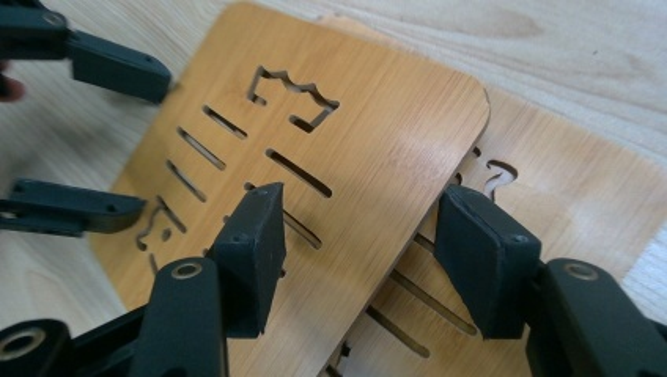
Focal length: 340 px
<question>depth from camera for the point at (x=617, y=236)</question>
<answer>0.084 m</answer>
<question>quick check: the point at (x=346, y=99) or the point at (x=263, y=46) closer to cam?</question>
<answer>the point at (x=346, y=99)</answer>
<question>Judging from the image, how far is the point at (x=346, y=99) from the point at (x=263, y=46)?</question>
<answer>0.056 m</answer>
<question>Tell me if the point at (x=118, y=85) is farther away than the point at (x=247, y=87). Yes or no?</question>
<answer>yes</answer>
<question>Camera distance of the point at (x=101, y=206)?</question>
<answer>0.123 m</answer>
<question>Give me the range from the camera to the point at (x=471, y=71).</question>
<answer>0.129 m</answer>
